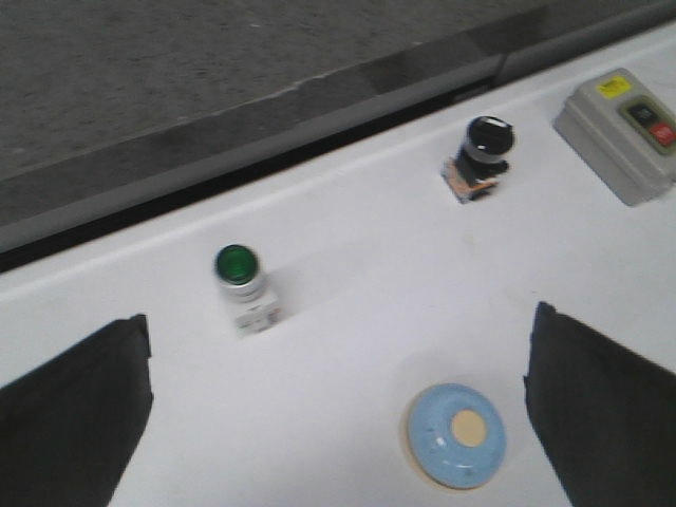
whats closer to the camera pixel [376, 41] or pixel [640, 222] pixel [376, 41]
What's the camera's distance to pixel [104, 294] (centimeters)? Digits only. 34.2
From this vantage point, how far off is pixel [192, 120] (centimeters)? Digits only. 30.1
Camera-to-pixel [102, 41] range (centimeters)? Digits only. 32.1
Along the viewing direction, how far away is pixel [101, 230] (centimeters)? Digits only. 36.1
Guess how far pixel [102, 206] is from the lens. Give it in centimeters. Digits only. 34.4
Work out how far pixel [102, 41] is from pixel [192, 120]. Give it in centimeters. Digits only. 8.2
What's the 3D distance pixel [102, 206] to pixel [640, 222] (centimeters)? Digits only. 40.5
